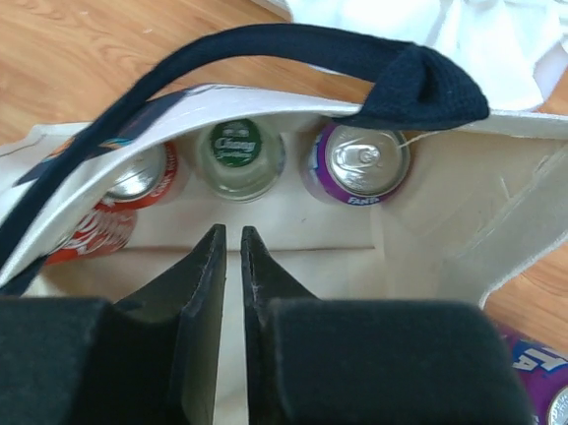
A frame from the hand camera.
(1) Left or right: which way does the beverage can at (354, 166) travel to reach the canvas bag at (479, 209) in this shot?
Solution: right
(2) The beverage can at (354, 166) is staying where it is; to get the canvas bag at (479, 209) there, must it go farther from the camera or closer to it?
Solution: farther
